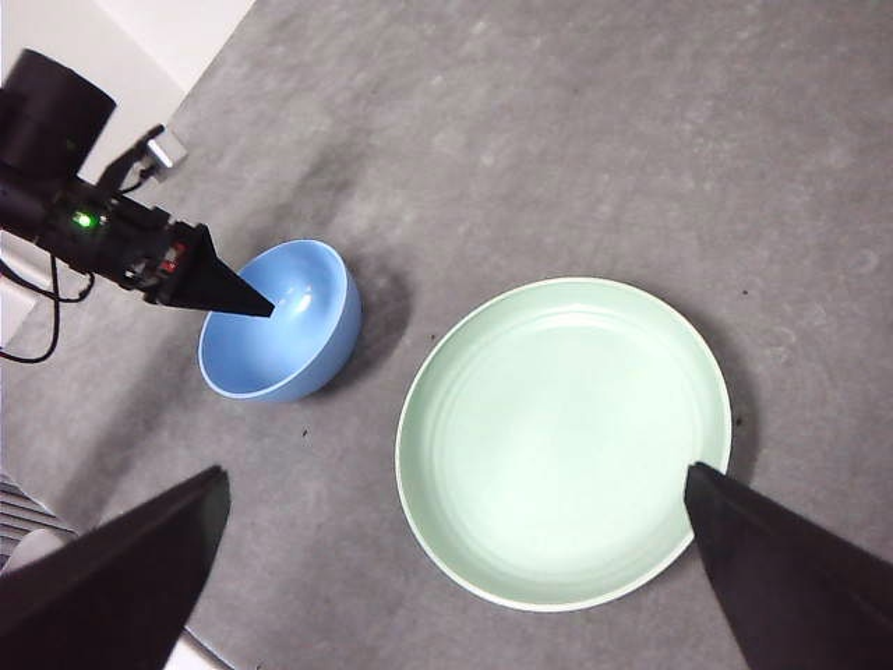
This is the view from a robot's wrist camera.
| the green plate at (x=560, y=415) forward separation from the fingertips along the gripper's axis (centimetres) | 23 |
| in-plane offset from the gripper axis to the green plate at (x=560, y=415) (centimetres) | right by 6, then down by 11 |
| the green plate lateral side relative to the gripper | right |
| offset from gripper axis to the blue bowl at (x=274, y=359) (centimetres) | left by 15, then down by 13 |
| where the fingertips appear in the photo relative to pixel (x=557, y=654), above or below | above |
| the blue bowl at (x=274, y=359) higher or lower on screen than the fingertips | higher |
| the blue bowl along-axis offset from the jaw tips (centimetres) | 36 |
